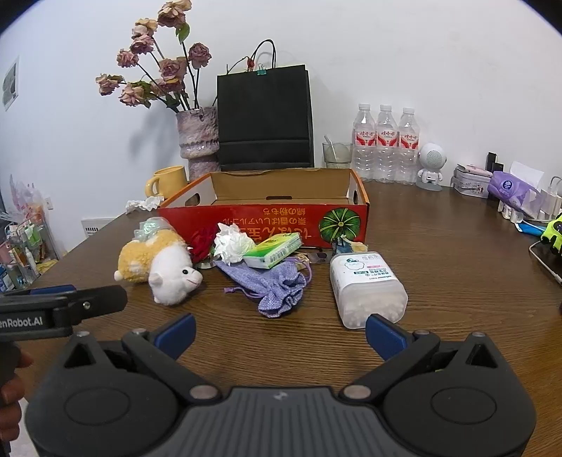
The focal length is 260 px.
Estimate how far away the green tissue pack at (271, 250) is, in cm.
33.2
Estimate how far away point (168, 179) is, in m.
0.655
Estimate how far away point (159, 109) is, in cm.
76.3
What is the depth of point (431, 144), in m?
0.600
